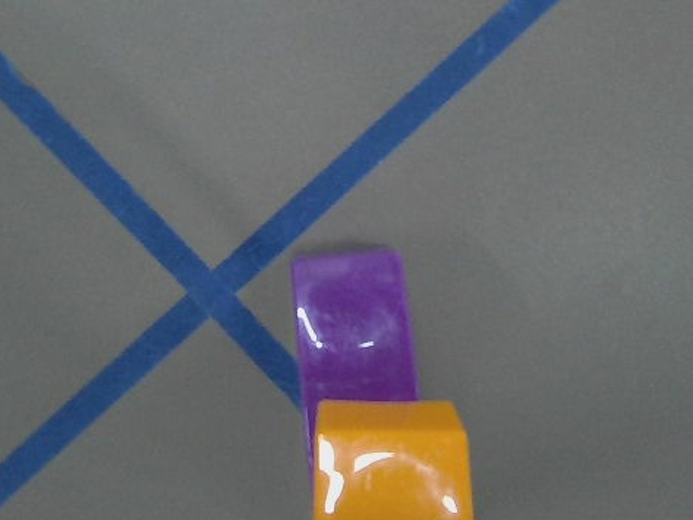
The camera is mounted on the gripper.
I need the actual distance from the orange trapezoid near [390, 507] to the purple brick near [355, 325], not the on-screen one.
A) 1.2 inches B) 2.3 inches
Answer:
B
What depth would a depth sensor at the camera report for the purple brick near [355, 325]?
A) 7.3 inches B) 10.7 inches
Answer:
A
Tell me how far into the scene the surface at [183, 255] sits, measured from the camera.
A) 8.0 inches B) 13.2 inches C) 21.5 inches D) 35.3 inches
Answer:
A
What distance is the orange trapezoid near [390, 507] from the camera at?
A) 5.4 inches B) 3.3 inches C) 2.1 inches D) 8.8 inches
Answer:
A
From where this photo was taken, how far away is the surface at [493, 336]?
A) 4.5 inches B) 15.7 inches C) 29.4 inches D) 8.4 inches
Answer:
D
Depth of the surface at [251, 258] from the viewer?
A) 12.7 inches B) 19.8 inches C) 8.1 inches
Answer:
C
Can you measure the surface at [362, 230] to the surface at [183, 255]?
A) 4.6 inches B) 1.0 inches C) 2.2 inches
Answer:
C
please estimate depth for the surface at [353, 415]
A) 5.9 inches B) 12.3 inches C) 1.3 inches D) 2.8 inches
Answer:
A
